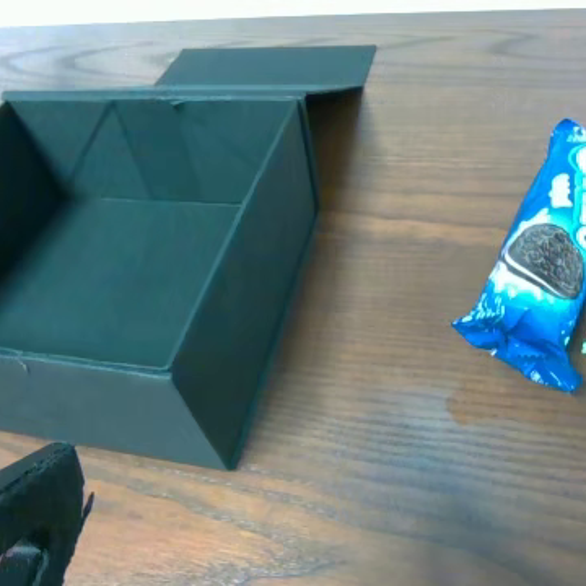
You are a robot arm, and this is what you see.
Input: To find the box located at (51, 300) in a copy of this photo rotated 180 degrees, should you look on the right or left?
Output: right
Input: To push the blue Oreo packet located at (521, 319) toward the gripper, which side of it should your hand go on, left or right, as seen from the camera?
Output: right
